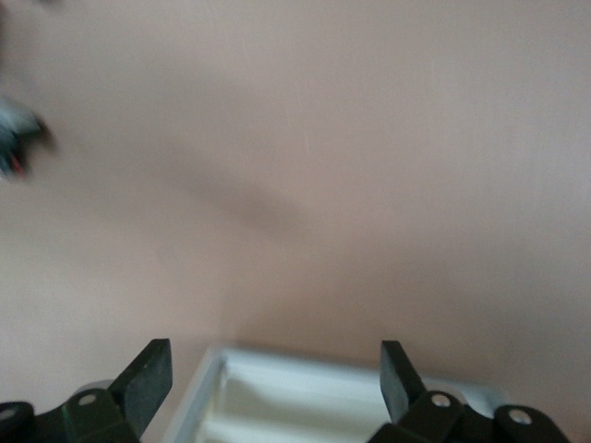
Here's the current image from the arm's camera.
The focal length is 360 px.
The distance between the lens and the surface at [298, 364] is 35.4 cm.
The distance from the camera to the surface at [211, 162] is 31.5 cm.
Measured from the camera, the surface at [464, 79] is 27.1 cm away.
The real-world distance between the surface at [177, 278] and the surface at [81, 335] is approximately 14.2 cm.
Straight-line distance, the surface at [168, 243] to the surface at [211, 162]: 9.2 cm.
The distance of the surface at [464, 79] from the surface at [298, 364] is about 29.1 cm.
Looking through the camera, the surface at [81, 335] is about 39.0 cm away.
